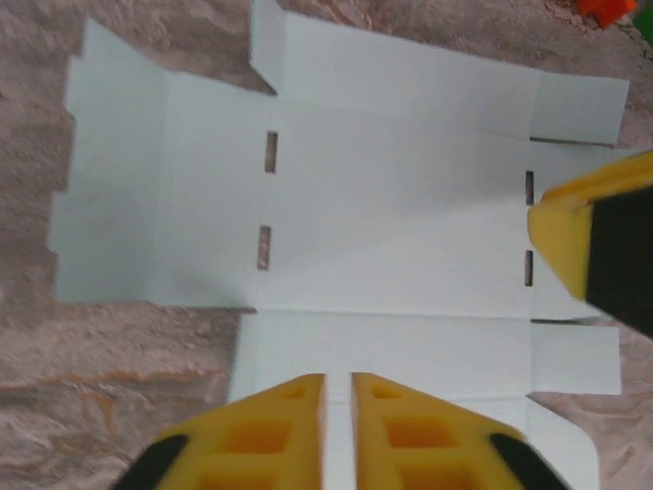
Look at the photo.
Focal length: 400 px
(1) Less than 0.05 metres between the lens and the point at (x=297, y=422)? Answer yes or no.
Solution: no
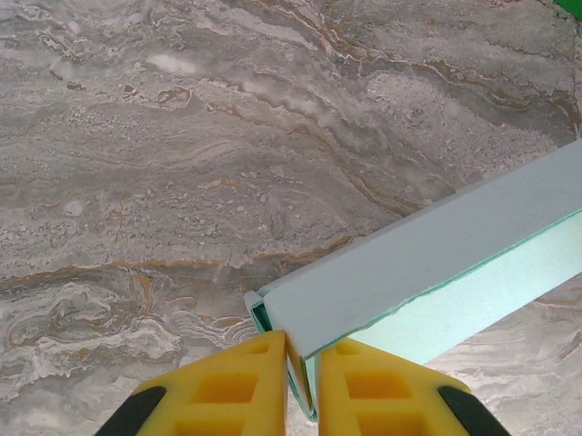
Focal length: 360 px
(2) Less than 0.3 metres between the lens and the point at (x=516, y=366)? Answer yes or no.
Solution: yes
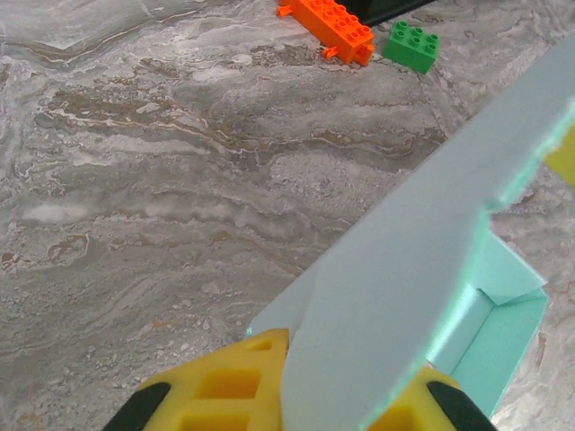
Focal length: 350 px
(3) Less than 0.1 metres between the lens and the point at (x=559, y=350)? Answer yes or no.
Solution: no
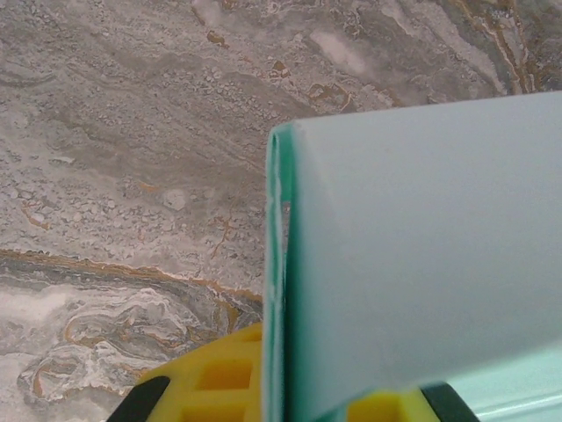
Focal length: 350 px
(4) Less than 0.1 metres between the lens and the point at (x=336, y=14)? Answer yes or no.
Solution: no
